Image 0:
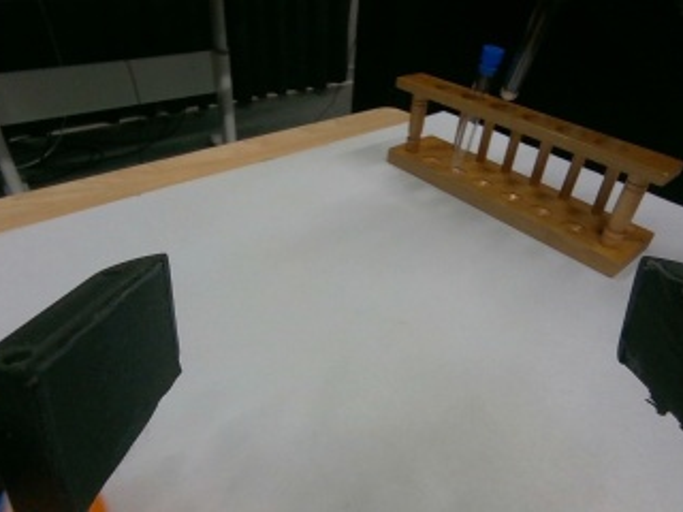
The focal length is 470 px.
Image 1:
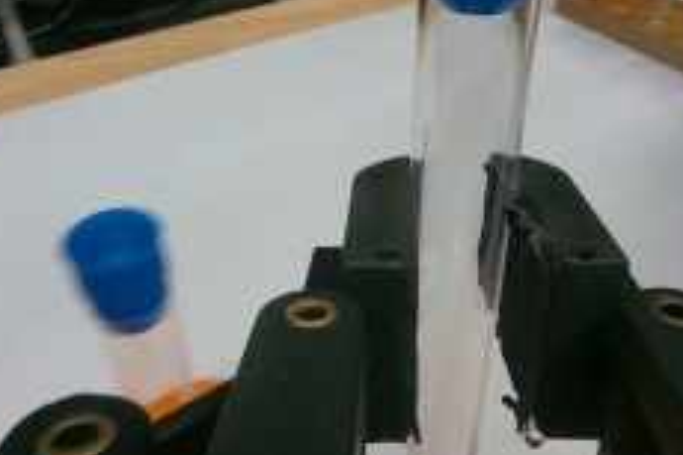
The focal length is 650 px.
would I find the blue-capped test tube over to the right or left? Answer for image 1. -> right
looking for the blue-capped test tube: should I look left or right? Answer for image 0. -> right
